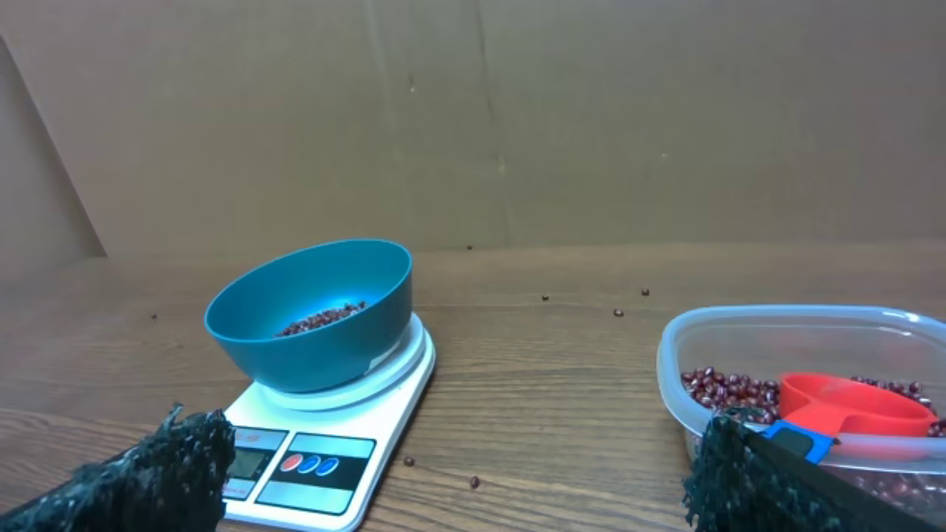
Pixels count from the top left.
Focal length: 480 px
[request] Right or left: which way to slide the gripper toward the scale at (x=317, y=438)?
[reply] Should be left.
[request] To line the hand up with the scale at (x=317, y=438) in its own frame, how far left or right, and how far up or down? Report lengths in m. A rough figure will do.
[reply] Shift 0.11 meters left and 0.19 meters down.
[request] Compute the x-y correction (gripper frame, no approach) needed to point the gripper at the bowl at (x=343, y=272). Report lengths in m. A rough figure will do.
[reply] Move the gripper 0.13 meters left and 0.13 meters down.
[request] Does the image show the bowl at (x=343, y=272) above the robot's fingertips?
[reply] Yes.
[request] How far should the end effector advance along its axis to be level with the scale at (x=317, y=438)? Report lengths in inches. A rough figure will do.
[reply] 7 inches more.
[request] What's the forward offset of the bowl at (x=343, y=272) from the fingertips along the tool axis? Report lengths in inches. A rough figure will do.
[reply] Looks like 14 inches.
